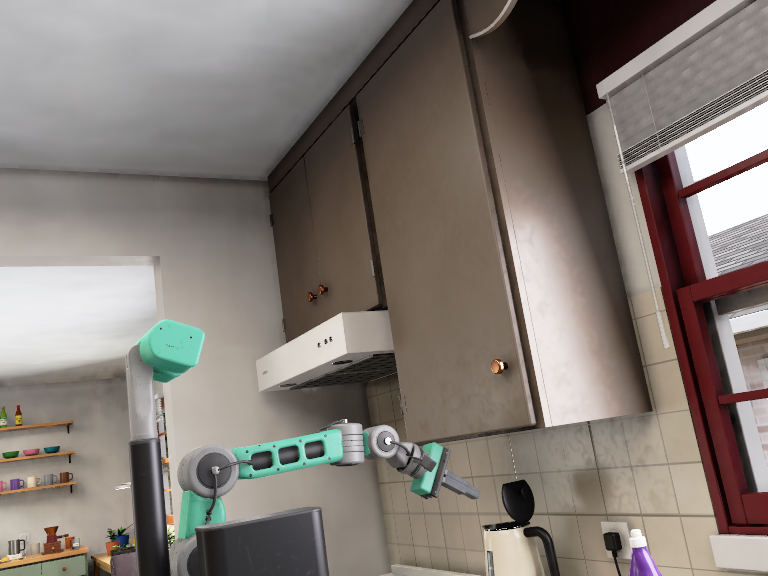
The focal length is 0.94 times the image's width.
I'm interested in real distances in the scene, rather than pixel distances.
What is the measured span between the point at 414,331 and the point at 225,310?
1030 mm

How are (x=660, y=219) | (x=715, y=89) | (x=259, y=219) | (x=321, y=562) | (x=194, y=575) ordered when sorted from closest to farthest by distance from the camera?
1. (x=321, y=562)
2. (x=194, y=575)
3. (x=715, y=89)
4. (x=660, y=219)
5. (x=259, y=219)

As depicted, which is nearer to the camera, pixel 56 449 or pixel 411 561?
pixel 411 561

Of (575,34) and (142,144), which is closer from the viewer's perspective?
(575,34)

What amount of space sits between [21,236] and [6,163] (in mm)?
247

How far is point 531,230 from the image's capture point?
5.161ft

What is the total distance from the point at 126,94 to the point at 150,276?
6.511 ft

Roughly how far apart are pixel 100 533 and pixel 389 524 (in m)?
5.18

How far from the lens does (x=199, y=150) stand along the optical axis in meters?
2.50

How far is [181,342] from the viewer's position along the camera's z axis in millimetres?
1216

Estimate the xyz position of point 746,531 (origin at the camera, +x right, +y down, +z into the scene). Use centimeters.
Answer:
(70.9, 47.6, 141.1)

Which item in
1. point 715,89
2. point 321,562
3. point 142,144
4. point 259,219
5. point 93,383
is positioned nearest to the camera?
point 321,562

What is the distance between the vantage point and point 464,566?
7.408 ft

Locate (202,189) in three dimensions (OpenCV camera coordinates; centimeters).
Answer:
(-68.4, -37.1, 272.3)

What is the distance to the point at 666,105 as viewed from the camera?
1.50 meters

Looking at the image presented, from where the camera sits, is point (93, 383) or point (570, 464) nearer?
point (570, 464)

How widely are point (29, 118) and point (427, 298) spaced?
131.3cm

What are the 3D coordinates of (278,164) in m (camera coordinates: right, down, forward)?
(-0.396, -0.463, 2.708)

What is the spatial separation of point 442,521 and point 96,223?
5.096 ft

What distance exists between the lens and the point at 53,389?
698.9cm

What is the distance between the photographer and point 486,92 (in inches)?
63.75

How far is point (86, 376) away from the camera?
692.2cm

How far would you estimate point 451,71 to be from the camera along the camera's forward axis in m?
1.68
